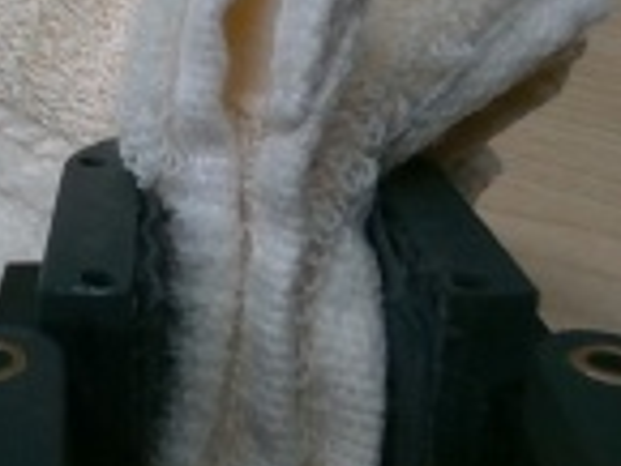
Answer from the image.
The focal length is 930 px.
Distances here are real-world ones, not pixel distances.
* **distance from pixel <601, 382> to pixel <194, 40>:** 4cm
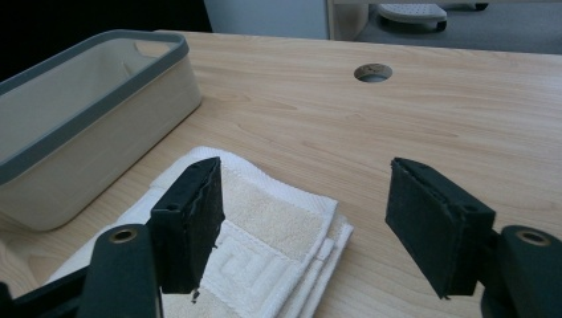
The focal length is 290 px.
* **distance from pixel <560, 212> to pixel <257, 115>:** 29cm
